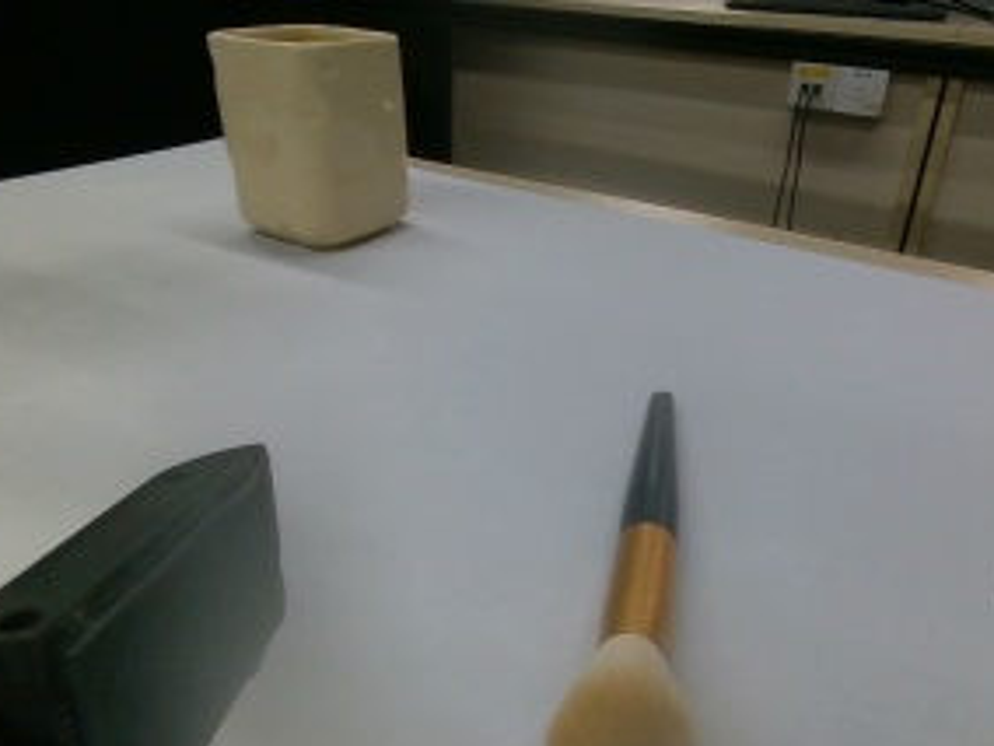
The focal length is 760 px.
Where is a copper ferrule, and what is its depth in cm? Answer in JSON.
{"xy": [635, 614], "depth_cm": 18.0}
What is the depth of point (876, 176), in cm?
140.3
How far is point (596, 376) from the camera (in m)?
0.316
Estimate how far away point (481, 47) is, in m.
1.611
